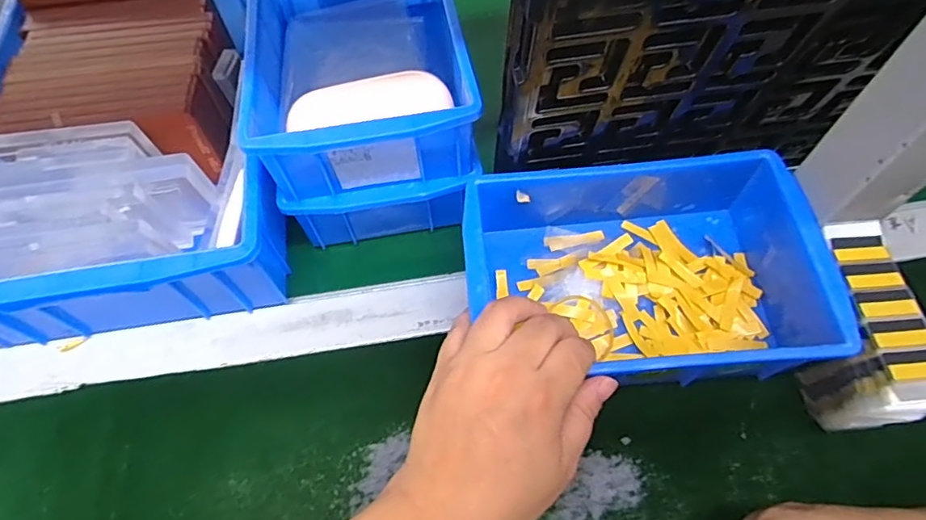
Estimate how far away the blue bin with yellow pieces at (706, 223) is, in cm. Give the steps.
Endpoints: (467, 293), (836, 261)
Real span ~ 22.7 cm
Apparent span = sqrt((836 - 467)**2 + (293 - 261)**2) = 370 px
Focal length ~ 530 px
Depth = focal length * real span / apparent span = 530 * 22.7 / 370 = 32.5 cm
